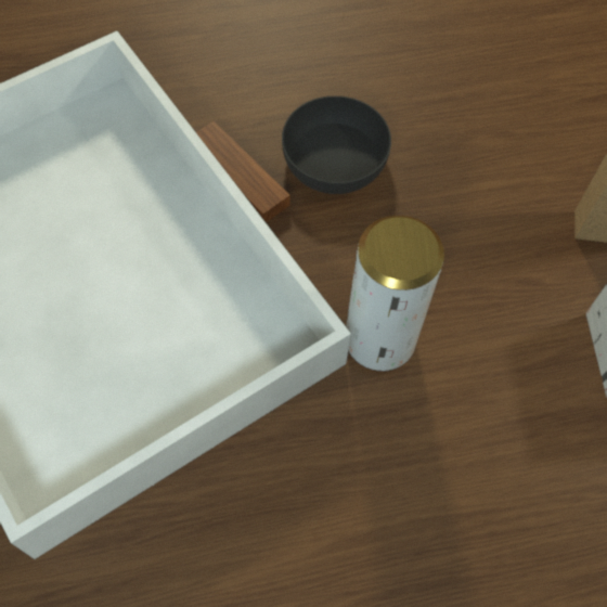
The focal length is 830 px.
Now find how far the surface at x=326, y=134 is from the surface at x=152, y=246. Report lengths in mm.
181 mm

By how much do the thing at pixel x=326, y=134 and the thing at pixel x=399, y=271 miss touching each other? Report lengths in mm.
100 mm

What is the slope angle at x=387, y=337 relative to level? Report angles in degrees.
90 degrees

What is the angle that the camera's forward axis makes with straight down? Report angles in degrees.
27 degrees

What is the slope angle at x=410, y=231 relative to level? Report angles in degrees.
0 degrees

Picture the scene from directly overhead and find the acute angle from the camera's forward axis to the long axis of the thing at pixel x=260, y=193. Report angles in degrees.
43 degrees

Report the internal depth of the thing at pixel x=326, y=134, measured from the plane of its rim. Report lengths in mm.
25 mm

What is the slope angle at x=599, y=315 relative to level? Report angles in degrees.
90 degrees

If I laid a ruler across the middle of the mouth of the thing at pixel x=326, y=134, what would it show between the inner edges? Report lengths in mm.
87 mm

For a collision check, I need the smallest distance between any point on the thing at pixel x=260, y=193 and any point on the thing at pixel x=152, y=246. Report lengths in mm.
4 mm

